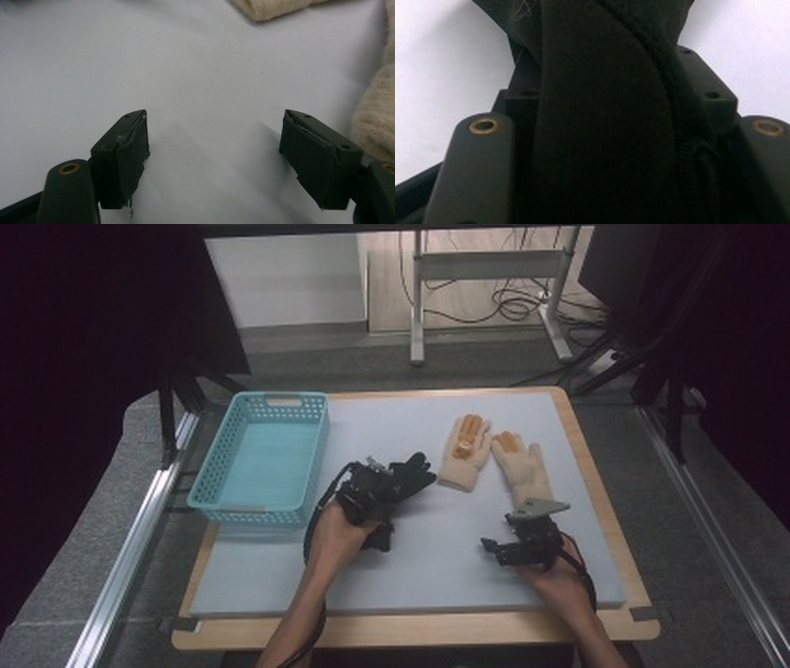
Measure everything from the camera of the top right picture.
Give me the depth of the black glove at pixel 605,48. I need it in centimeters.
6.7
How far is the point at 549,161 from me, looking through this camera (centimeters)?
7.2
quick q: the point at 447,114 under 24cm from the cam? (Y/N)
Y
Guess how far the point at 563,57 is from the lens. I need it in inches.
2.7
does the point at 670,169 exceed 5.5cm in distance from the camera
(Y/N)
Y
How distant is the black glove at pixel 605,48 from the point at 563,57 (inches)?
0.3
